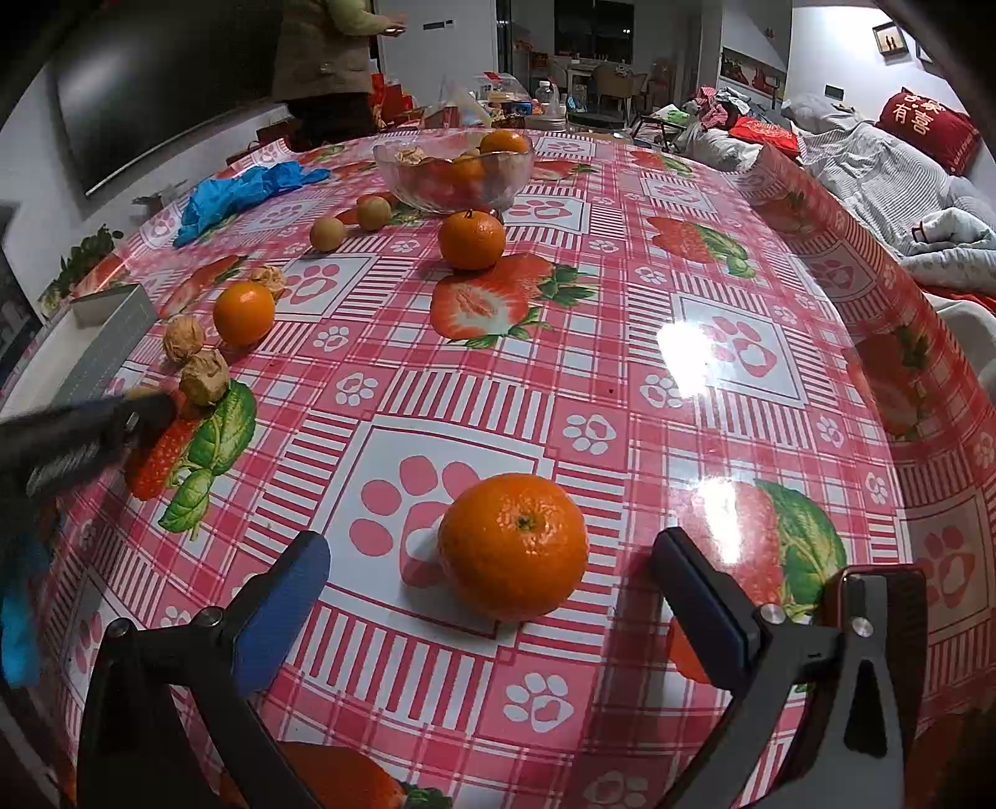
Suppose a haze effect is added that grows stronger toward the bottom of the picture; which of the walnut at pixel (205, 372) or the orange at pixel (513, 543) looks hazier?
The orange
Which direction, right or left in the image, do you nudge the orange at pixel (513, 543) to move it farther from the walnut?
Right
Suppose this photo were printed on window glass so it reads correctly from indoors. Seen from indoors, is the walnut to the left or right of the orange at pixel (513, 543)?
Left
If you crop this photo from the bottom edge upward, is the orange at pixel (513, 543) the last of the two to be cut away, compared with the walnut?
No
Should the photographer's focus distance for the walnut be set farther or nearer compared with that for the orange at pixel (513, 543)?
Farther
